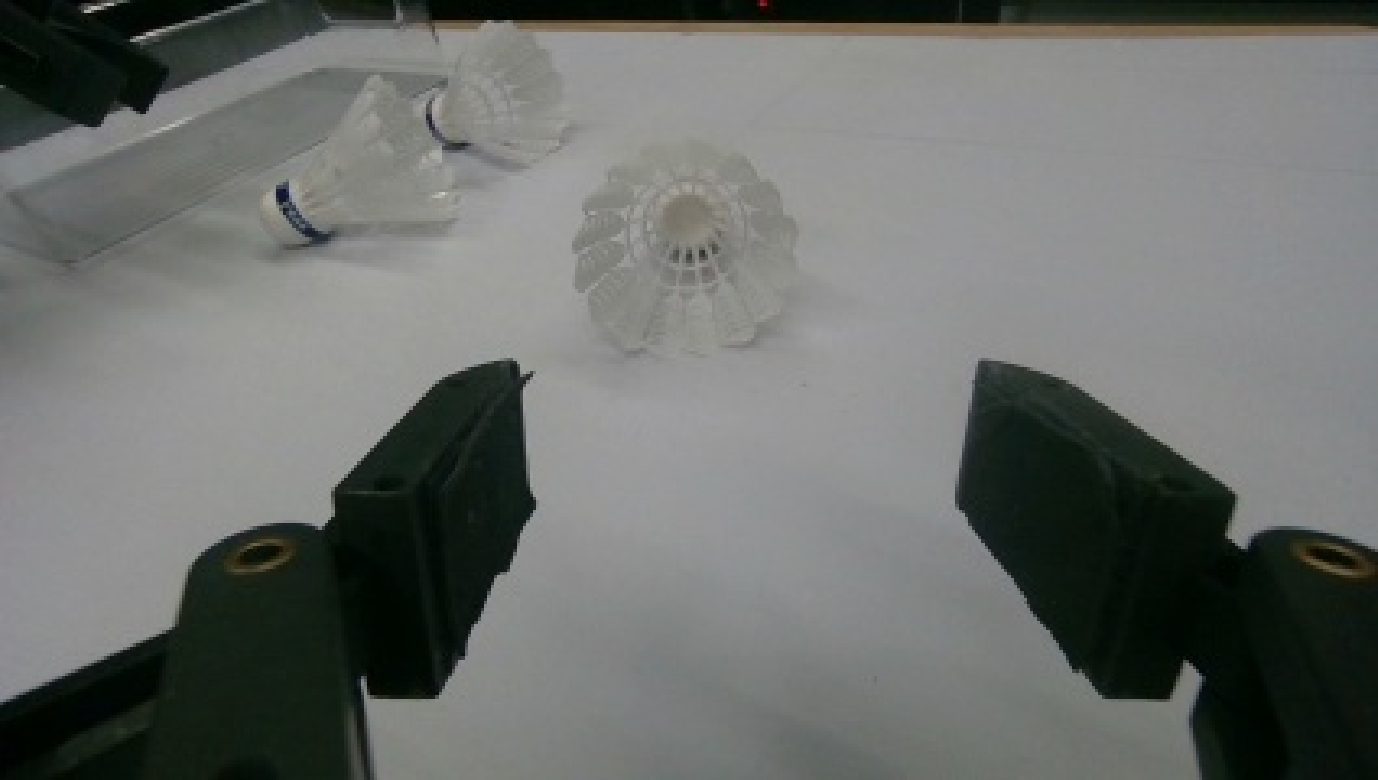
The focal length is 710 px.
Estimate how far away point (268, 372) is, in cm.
23.6
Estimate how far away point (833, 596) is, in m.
0.147
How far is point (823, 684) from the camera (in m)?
0.133
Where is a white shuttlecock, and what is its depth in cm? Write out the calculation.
Pixel: (687, 271)
Endpoints: (573, 248), (791, 248)
Span in the image = 791 - 573 = 218 px
Physical span ≈ 6.4 cm
Depth = focal length * physical span / span in the image = 710 * 6.4 / 218 = 20.8 cm
